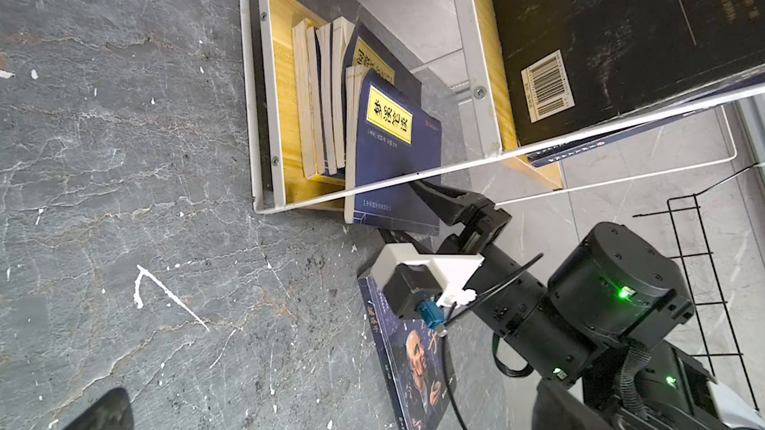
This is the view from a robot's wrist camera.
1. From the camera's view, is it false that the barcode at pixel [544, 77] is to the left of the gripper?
Yes.
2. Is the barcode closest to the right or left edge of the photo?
Right.
